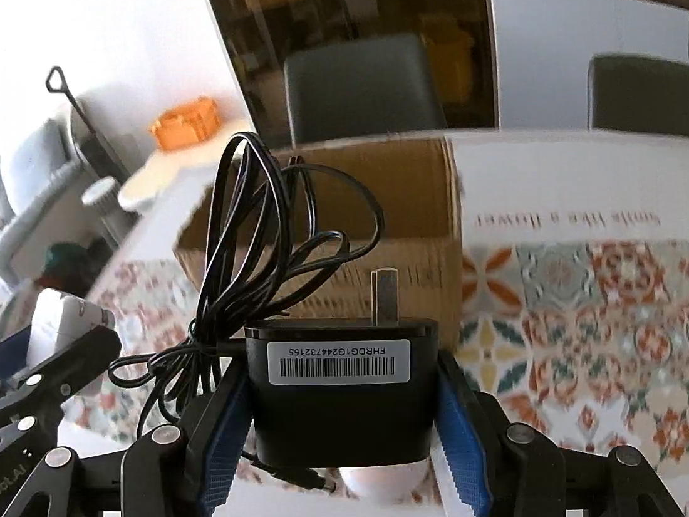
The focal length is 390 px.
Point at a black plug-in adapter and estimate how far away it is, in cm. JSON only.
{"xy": [341, 391], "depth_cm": 9.6}
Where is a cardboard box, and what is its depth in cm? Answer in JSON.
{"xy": [411, 173], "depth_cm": 36.5}
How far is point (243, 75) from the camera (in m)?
1.207
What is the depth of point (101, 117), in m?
1.752
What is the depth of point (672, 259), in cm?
34.7
